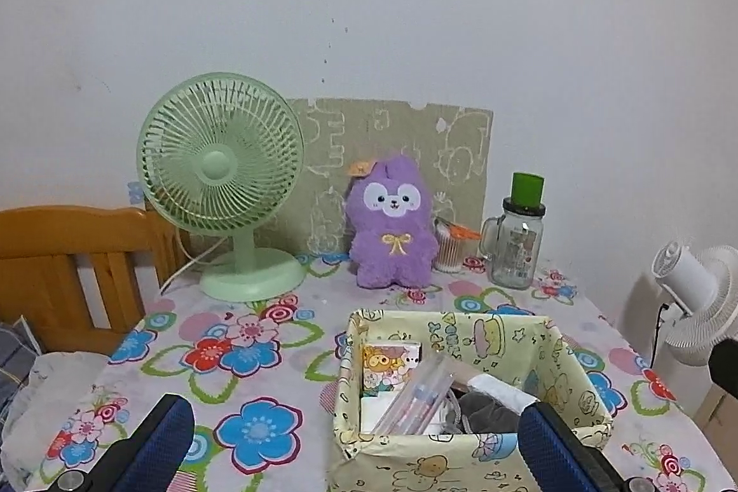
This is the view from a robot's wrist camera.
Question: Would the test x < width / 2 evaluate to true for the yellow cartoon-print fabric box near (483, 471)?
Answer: no

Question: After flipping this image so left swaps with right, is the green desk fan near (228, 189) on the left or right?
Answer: right

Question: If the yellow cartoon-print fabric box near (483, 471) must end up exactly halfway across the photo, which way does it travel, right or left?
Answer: left

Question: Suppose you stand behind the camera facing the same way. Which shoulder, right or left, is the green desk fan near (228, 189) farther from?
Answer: right

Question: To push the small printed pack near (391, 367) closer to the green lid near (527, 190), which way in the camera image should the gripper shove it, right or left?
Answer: right

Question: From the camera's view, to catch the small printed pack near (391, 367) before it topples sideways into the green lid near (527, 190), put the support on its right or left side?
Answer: right

